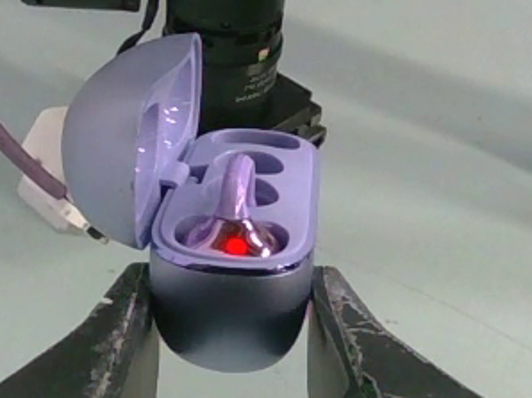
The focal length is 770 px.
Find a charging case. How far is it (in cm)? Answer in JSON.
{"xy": [140, 166], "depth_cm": 11.8}
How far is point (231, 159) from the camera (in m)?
0.130
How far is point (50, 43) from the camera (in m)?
0.567
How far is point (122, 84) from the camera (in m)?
0.125
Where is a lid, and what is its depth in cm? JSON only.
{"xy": [134, 109], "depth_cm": 12.0}
